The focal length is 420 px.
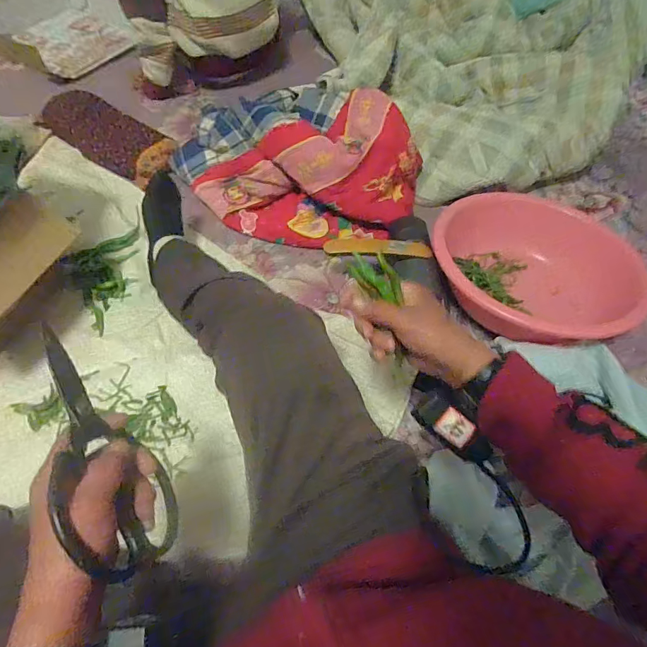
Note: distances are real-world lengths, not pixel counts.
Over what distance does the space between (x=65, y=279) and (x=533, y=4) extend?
1.701 m

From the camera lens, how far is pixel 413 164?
0.790 meters

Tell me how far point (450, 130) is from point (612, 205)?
435mm

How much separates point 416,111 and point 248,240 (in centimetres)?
50.3

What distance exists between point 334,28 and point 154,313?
106.0 cm

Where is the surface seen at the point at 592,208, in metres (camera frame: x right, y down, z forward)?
(0.647, -0.277, 1.012)

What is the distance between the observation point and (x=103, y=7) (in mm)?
1245

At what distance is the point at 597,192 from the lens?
3.305ft

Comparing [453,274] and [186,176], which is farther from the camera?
[186,176]

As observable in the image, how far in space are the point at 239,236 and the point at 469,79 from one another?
0.815 m

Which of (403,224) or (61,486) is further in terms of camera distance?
(403,224)

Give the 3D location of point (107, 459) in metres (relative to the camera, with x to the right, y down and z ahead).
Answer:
(-0.153, 0.096, 0.299)

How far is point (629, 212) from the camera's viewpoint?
96.2 cm

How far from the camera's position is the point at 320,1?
3.927ft

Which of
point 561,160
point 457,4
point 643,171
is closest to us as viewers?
point 561,160

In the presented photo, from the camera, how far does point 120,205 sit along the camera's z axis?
2.677 ft

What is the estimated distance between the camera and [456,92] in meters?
1.043

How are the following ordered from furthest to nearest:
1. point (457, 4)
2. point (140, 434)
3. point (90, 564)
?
point (457, 4), point (140, 434), point (90, 564)

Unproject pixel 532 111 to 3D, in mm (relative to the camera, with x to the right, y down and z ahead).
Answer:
(517, -524, 1041)

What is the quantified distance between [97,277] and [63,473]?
0.520 m

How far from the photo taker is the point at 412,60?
3.493ft

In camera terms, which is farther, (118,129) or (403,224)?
(118,129)

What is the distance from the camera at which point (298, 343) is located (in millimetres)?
428
